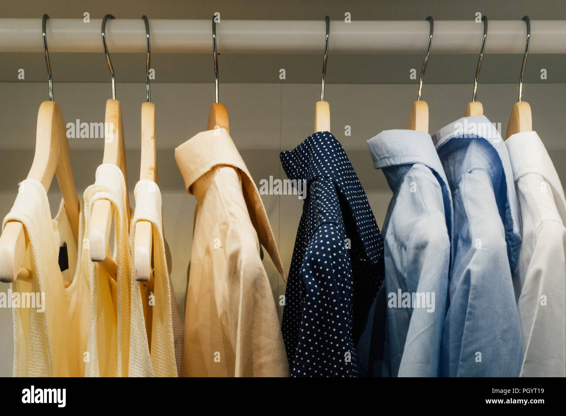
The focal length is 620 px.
Q: Could you estimate how far the shirt sleeve seen at x=326, y=308 is from the camera?
A: roughly 21.7 in
Q: What distance is the beige shirt seen at x=227, y=266 from the camera at?
A: roughly 23.3 in
Q: how far apart the shirt sleeve seen at x=326, y=308 and the point at x=450, y=48
A: roughly 12.1 in
Q: Roughly how far is the wooden hanger seen at x=147, y=173 from the beige shirt seen at x=227, y=266 in the actual scene?
A: roughly 5.1 in
Q: At what distance from the camera does the point at x=450, y=48 appear?
A: roughly 25.5 in
Q: distance camera the light blue shirt seen at x=480, y=253
A: roughly 22.1 in
Q: Taking depth into account, what's the distance between the light blue shirt seen at x=480, y=253 and the point at x=75, y=306?
A: roughly 16.2 in
